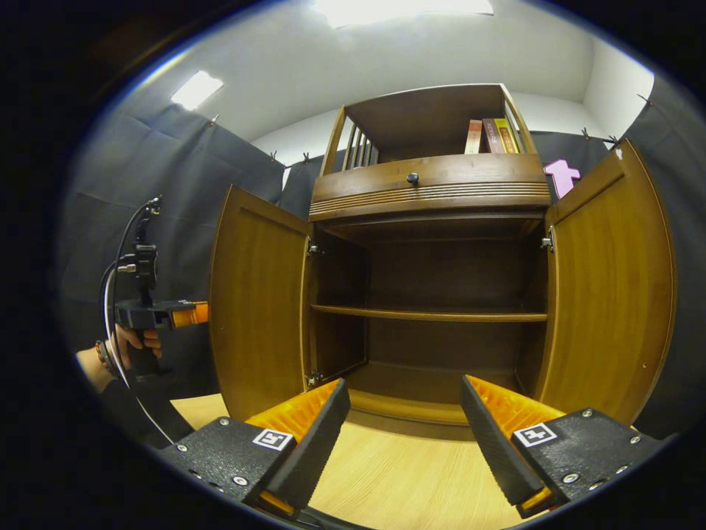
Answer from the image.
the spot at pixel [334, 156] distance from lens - 70 cm
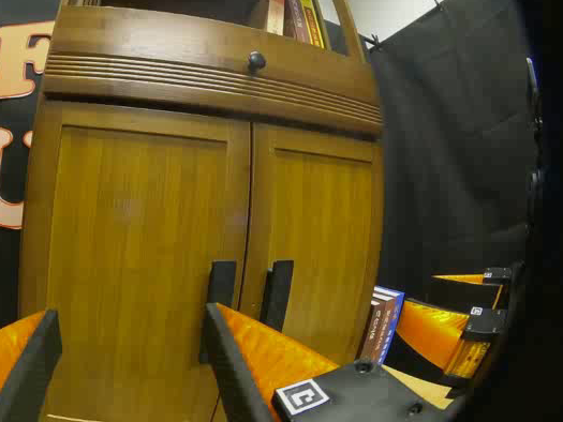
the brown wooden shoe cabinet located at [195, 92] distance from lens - 38 cm
